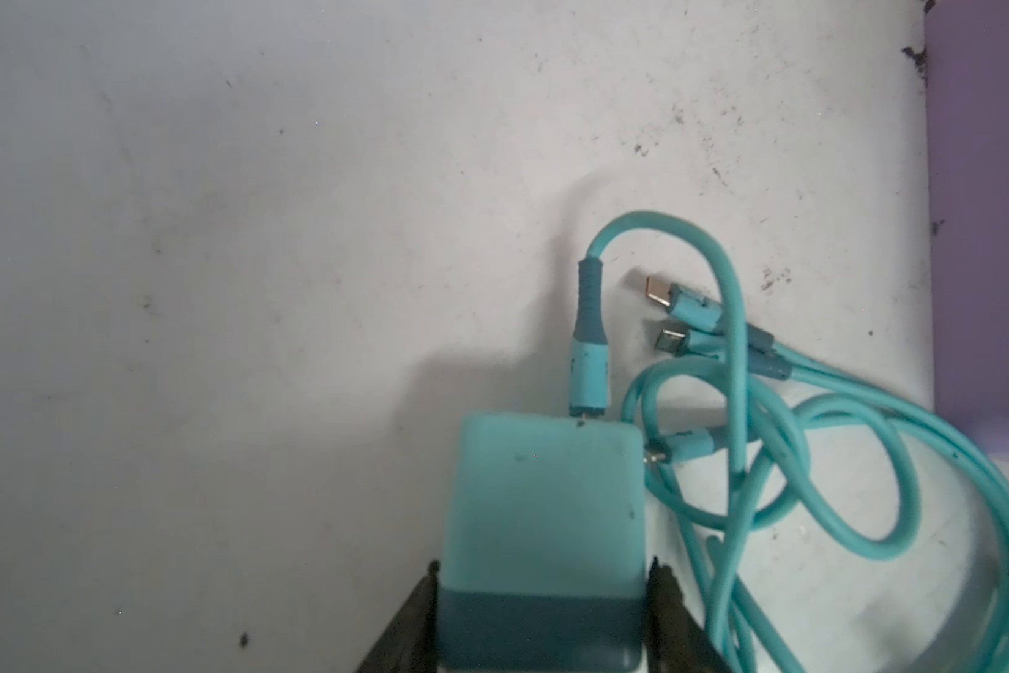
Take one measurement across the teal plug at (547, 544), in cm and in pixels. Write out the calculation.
Actual size ≈ 3.9 cm
Endpoints: (444, 541), (645, 547)
Apparent size = √((645 - 444)² + (547 - 541)²) = 201 px
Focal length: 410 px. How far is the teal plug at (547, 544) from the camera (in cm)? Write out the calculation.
Distance = focal length · actual size / apparent size = 410 · 3.9 / 201 = 8.0 cm
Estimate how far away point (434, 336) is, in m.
0.110
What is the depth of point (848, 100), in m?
0.143
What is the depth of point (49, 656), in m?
0.088
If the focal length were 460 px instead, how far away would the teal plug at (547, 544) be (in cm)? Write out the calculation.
Distance = focal length · actual size / apparent size = 460 · 3.9 / 201 = 8.9 cm
